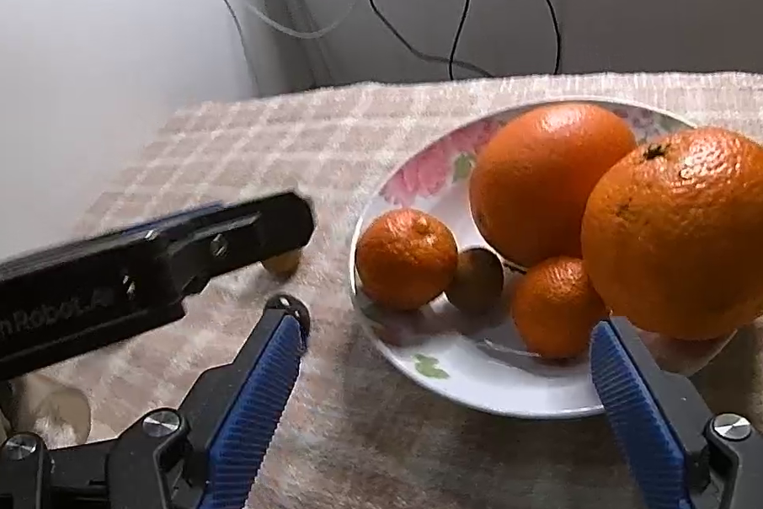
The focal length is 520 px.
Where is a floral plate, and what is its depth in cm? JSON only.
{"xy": [472, 361], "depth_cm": 18.3}
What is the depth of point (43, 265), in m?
0.078
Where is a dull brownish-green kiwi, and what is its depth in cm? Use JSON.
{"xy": [477, 285], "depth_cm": 20.5}
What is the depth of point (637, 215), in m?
0.138
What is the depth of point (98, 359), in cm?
24.7
